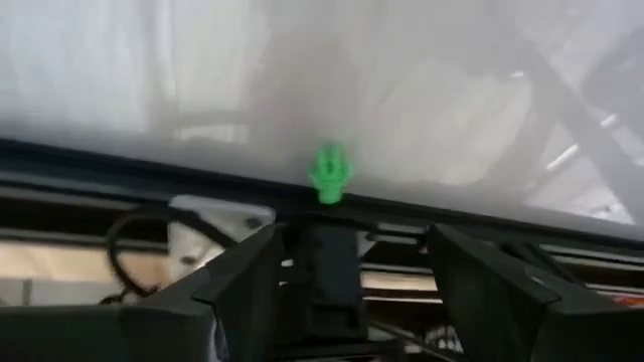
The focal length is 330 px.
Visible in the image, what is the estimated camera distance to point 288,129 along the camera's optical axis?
0.179 m

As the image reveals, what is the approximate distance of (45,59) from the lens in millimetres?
137

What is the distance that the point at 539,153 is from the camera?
8.21 inches

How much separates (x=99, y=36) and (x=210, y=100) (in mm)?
50

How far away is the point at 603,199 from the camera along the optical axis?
0.258 meters

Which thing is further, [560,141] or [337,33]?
[560,141]

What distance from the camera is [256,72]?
15.1 centimetres

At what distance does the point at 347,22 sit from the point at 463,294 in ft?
0.357

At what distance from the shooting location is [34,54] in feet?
0.443

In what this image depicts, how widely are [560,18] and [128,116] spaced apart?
0.667 feet

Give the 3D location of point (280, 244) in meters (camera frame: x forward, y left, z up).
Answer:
(0.102, 0.014, -0.019)

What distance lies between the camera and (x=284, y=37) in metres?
0.136

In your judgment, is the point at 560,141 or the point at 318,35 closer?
the point at 318,35

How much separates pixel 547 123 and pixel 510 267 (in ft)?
0.498

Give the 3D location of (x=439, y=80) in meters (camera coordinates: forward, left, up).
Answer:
(0.158, -0.055, 0.050)

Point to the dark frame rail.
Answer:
(151, 165)

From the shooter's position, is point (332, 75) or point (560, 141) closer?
point (332, 75)

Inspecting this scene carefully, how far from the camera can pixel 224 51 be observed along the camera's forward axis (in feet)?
0.461
